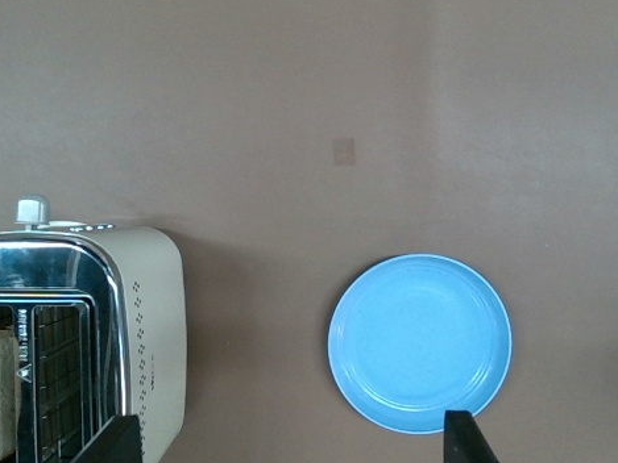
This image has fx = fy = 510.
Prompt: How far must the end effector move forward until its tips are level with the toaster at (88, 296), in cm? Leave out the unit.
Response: 22.5

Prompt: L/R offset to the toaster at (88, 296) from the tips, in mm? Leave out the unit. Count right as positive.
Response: -174

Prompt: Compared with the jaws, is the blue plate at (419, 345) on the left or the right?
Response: right

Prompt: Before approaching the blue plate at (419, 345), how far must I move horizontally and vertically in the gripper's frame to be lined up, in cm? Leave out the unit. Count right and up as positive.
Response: (11.1, -10.3)

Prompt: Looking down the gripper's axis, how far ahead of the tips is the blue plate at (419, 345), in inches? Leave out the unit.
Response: 15.7

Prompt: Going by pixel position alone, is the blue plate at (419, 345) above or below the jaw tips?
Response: above

